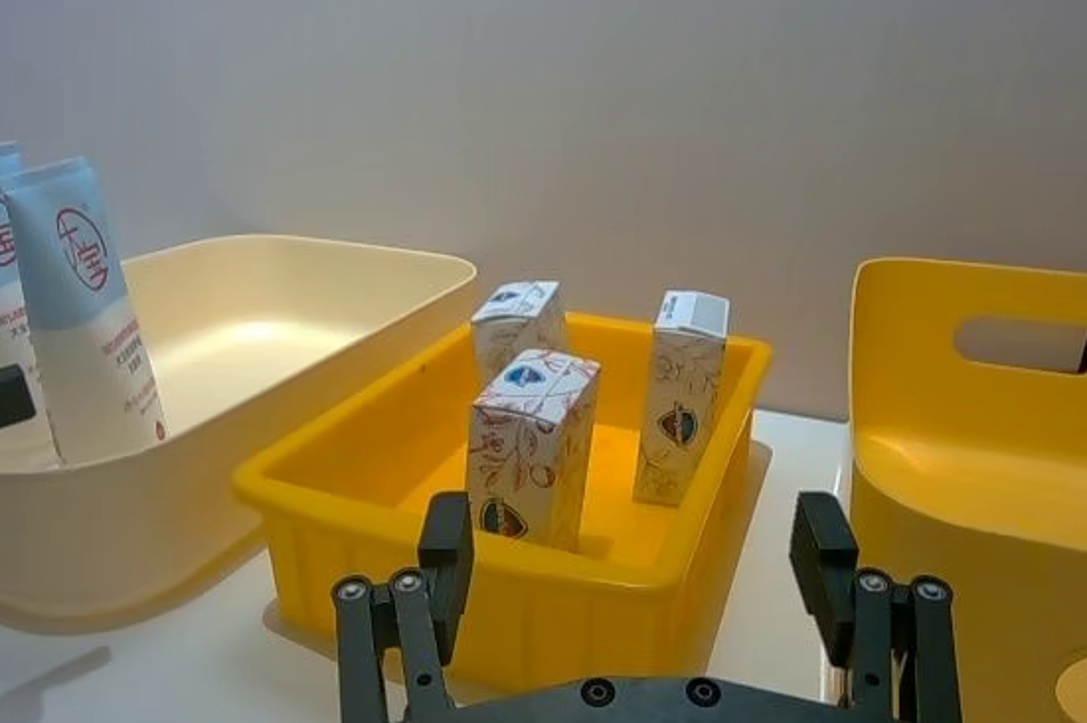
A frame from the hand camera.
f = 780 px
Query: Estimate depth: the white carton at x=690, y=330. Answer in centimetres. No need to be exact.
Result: 37 centimetres
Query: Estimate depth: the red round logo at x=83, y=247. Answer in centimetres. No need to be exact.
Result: 36 centimetres
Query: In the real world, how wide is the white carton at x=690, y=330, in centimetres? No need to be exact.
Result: 3 centimetres
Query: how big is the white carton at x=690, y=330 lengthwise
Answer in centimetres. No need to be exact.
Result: 11 centimetres
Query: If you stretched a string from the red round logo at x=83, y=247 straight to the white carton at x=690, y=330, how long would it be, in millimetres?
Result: 285 millimetres
